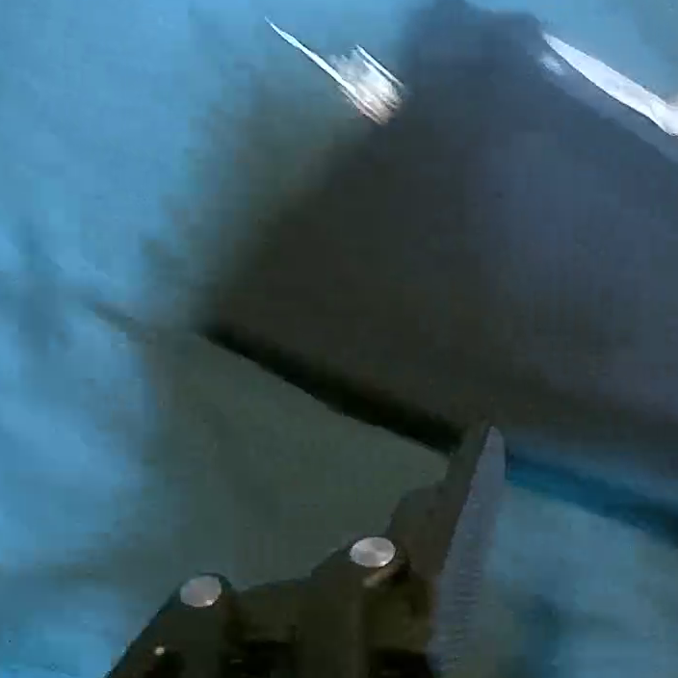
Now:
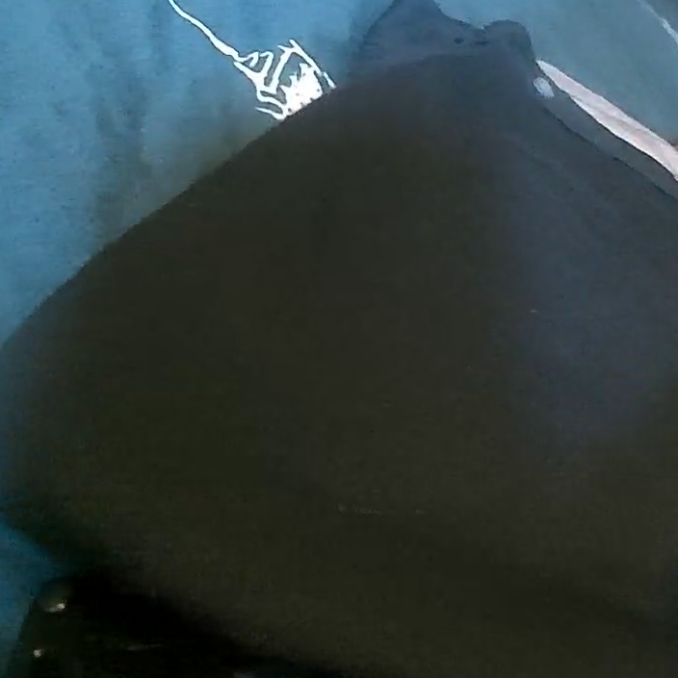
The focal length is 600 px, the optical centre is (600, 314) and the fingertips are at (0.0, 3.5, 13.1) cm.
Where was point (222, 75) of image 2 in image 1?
[307, 78]
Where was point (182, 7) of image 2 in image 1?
[259, 24]
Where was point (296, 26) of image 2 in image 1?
[352, 30]
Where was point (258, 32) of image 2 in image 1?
[323, 39]
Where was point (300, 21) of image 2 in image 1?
[355, 25]
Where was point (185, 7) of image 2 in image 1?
[261, 23]
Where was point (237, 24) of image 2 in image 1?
[303, 34]
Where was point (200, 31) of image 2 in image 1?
[285, 40]
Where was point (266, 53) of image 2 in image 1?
[339, 55]
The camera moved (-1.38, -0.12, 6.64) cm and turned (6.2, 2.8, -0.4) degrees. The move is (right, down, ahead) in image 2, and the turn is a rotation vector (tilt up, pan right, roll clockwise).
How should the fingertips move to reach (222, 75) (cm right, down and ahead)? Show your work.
Match in image 1: (307, 78)
Lens distortion: too large to triangulate
Depth by eye ≈ 14.1 cm
Right of the camera ≈ -11.2 cm
Down from the camera ≈ -7.1 cm
Offset = (right, down, depth) − fingertips = (-11.2, -7.1, 14.1) − (0.0, 3.5, 13.1) = (-11.2, -10.6, 1.0) cm
Would closing now pinch that exact spot? no
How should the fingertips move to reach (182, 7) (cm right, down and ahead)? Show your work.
Match in image 1: (259, 24)
Lens distortion: too large to triangulate
Depth by eye ≈ 13.9 cm
Right of the camera ≈ -13.5 cm
Down from the camera ≈ -9.9 cm
Offset = (right, down, depth) − fingertips = (-13.5, -9.9, 13.9) − (0.0, 3.5, 13.1) = (-13.5, -13.4, 0.8) cm
Would closing now pinch that exact spot? no
